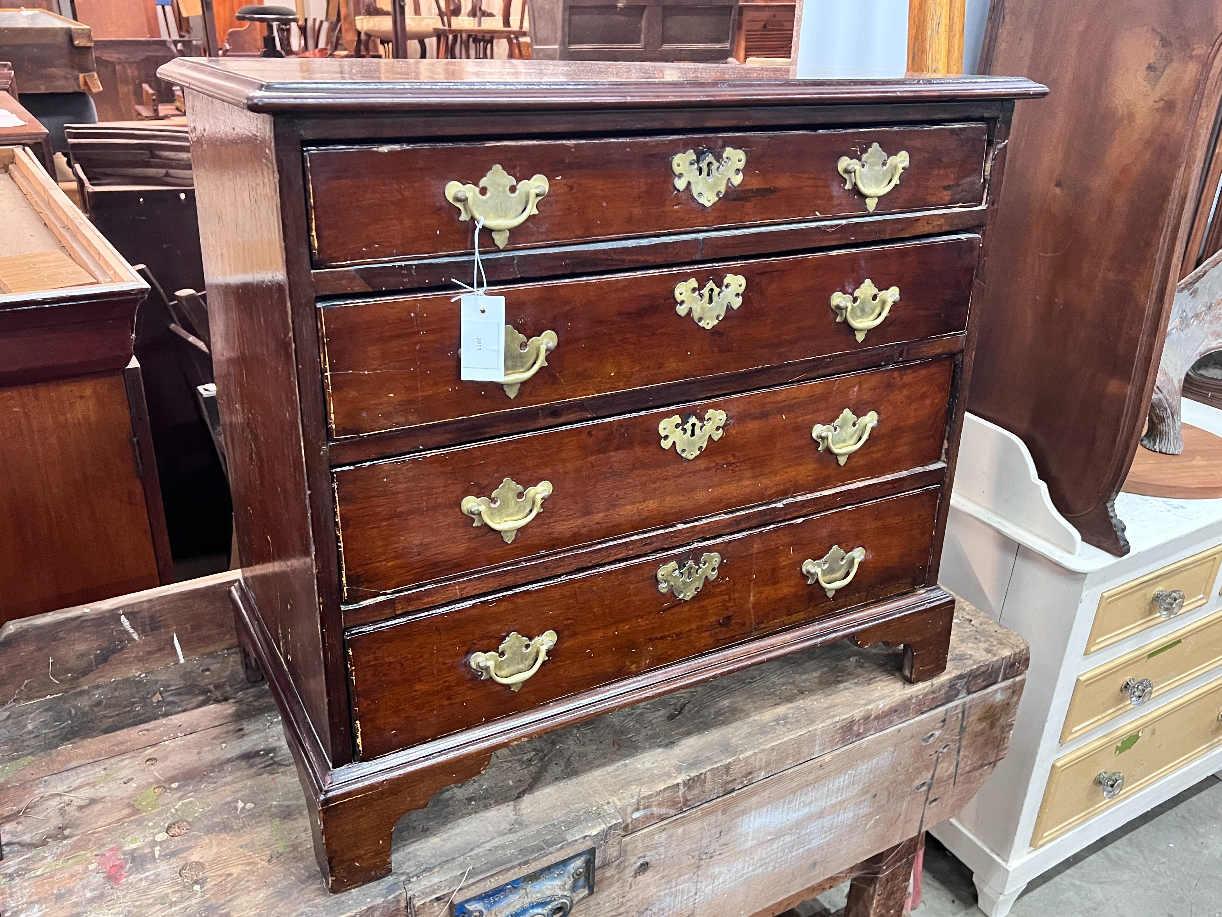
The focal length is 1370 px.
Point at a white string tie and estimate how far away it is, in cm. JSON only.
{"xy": [474, 272], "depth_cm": 132.9}
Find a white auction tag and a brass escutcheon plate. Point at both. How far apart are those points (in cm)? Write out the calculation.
White auction tag: at (482, 337), depth ≈ 134.5 cm
Brass escutcheon plate: at (708, 172), depth ≈ 141.8 cm
Offset in the image plane ≈ 28.8 cm
Depth offset = 141.8 - 134.5 = 7.3 cm
Total distance = √(offset in the image plane² + depth offset²) = √(28.8² + 7.3²) = 29.7 cm
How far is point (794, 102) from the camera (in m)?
1.414
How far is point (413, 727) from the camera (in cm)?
148.2
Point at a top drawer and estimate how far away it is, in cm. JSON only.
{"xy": [623, 187], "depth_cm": 137.6}
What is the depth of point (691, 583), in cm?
161.3
